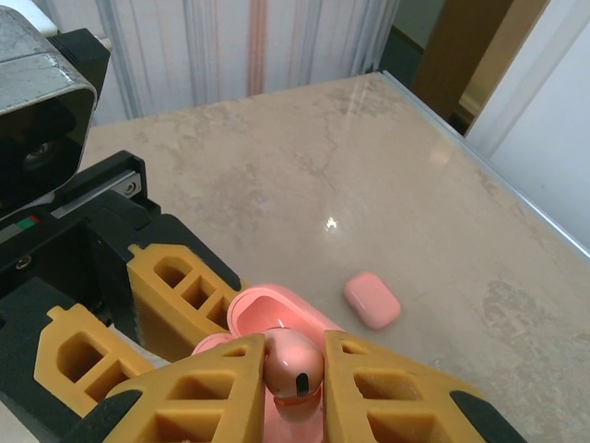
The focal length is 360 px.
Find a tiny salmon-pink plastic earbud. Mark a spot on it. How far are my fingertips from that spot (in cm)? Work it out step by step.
Where the fingertips would meet: pixel (295, 350), depth ≈ 9.4 cm
Tiny salmon-pink plastic earbud: pixel (293, 364), depth ≈ 8.2 cm
Ahead = object depth - fingertip depth = 8.2 - 9.4 = -1.2 cm
Right of the fingertips ≈ -0.1 cm
Down from the fingertips ≈ -0.1 cm
Distance = √(ahead² + right² + down²) = √((-1.2)² + (-0.1)² + (-0.1)²) = 1.2 cm
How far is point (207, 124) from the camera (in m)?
0.563
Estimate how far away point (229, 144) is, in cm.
54.0
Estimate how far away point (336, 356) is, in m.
0.077
